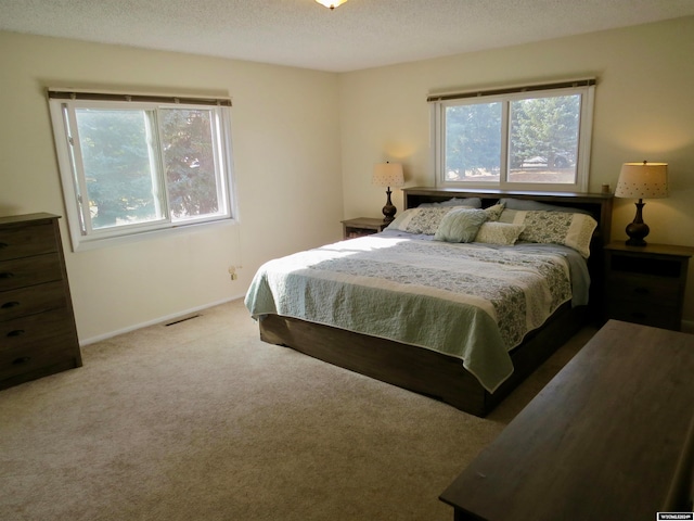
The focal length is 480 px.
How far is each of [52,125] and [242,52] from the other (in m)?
1.62

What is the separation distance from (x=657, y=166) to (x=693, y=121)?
465mm

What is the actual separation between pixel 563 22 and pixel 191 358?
3579 mm

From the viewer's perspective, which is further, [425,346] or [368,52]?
[368,52]

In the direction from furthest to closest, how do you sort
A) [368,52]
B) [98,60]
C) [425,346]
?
[368,52]
[98,60]
[425,346]

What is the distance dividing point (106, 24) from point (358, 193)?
3.16 m

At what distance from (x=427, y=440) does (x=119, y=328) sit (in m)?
2.78

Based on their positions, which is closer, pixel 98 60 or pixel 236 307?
pixel 98 60

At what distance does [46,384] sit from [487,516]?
10.1 ft

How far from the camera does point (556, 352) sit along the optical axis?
11.0 ft

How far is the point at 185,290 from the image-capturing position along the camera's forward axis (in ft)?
14.4

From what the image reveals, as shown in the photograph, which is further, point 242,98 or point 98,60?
point 242,98

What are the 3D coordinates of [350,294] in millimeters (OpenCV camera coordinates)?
(24, 213, 3002)

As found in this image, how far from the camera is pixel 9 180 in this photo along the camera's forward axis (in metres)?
3.29

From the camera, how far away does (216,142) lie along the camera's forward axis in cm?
451

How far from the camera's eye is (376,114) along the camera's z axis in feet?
17.3

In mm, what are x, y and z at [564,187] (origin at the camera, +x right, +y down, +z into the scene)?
(1884, -634, 4176)

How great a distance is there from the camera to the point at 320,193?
218 inches

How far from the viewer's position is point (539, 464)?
119 cm

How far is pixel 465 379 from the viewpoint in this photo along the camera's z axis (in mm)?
2594

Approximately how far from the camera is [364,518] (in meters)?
1.91

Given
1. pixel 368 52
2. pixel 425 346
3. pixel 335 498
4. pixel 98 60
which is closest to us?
pixel 335 498

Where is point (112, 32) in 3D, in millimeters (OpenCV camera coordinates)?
(-1611, -1566, 3307)
